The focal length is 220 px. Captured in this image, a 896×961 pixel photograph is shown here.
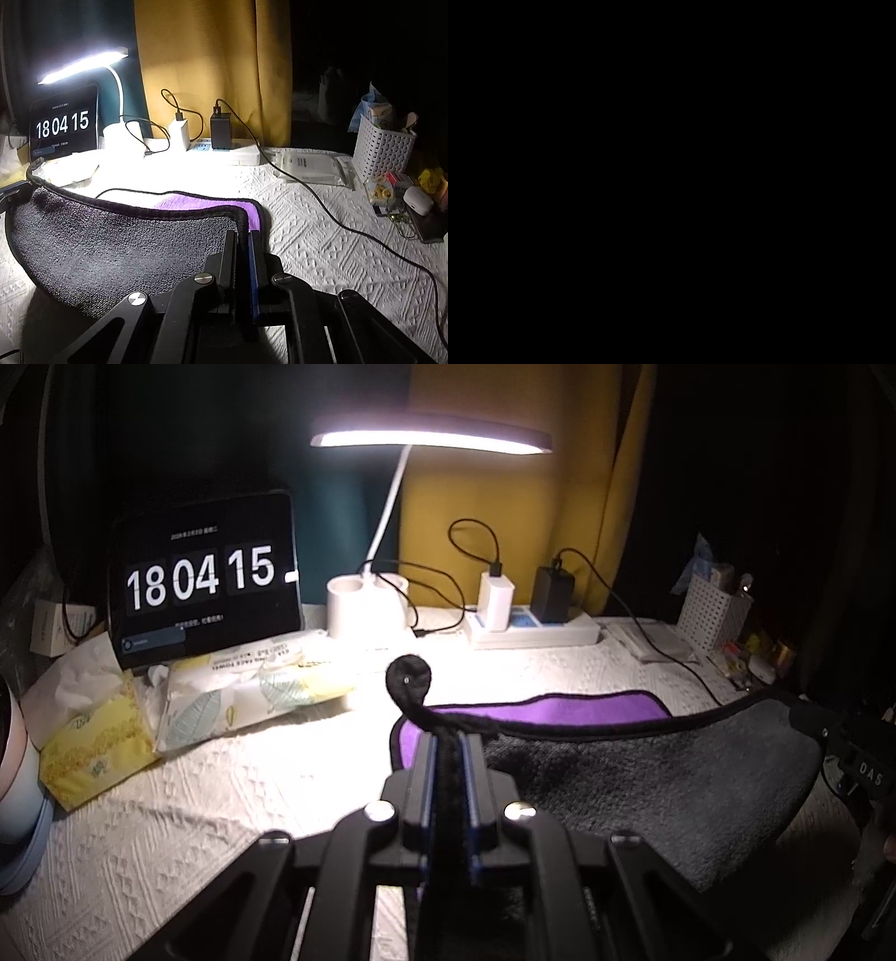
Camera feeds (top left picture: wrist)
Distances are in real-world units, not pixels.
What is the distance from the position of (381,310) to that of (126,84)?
63.1 cm

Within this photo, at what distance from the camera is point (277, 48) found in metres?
0.327

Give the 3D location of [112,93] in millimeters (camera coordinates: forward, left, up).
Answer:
(453, 282, 216)

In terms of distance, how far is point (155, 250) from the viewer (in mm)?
147

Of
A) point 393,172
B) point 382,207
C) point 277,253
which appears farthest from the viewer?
point 393,172

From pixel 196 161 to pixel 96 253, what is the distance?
1.004 ft

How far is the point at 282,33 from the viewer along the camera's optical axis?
0.308 meters

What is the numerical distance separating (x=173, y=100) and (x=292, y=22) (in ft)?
0.990

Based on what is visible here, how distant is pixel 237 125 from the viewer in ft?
1.511

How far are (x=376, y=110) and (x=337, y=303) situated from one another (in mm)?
367

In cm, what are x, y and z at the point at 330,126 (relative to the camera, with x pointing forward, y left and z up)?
(42.9, -23.4, 12.3)

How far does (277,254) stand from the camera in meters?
0.255

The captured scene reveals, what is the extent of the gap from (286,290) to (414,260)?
0.286 m

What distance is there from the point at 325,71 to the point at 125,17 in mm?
453

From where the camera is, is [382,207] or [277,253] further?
[382,207]

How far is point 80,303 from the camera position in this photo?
0.125 m

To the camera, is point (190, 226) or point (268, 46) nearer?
point (190, 226)

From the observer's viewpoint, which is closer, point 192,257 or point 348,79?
point 192,257

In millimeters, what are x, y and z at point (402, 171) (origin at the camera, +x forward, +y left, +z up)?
(317, -348, 20)

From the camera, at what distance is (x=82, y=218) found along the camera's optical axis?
18.2 centimetres

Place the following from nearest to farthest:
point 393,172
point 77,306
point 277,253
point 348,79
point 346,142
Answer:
point 77,306 → point 277,253 → point 393,172 → point 348,79 → point 346,142

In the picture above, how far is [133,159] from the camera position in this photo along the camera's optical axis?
1.491ft

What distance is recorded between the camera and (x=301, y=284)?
0.070 m
